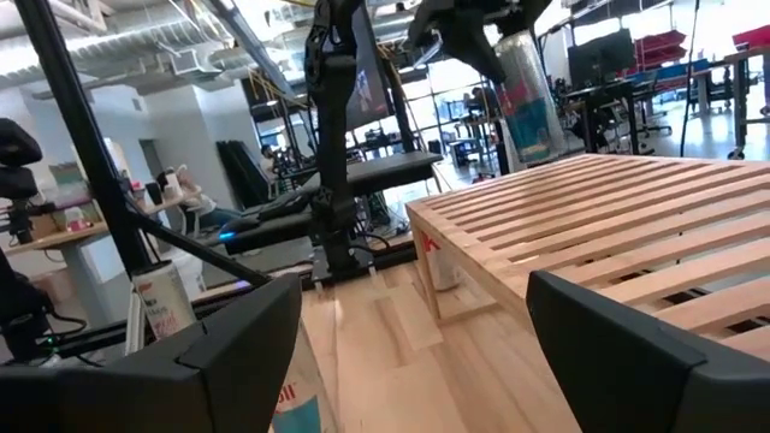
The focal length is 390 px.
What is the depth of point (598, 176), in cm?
39.6
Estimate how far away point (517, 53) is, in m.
0.417
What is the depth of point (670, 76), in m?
4.399
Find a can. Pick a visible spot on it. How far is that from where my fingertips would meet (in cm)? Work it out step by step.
Where the fingertips would meet: pixel (419, 285), depth ~ 10.9 cm
Can: pixel (519, 102), depth ~ 41.9 cm
Forward = object depth - fingertip depth = 41.9 - 10.9 = 31.0 cm
Right of the fingertips ~ 13.7 cm
Down from the fingertips ~ -14.4 cm
Distance = sqrt(forward**2 + right**2 + down**2) = sqrt(31.0**2 + 13.7**2 + (-14.4)**2) = 36.8 cm
